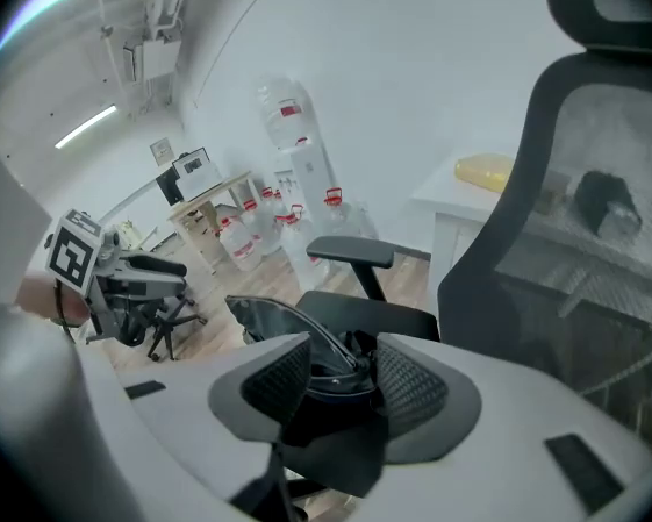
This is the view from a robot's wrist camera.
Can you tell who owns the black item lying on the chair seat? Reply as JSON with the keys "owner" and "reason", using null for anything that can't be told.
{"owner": null, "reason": "The photo doesn't show who the item belongs to."}

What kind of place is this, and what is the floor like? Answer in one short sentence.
It is an indoor room with white walls and a light, wood-look floor.

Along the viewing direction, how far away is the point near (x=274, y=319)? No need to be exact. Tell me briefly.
Close to 0.3 m.

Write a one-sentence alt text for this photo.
A tilted wide-angle view from a gripper shows a black item on an office chair, with large clear bottles by a white wall behind it.

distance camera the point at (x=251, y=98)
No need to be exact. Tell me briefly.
Its depth is about 1.3 m.

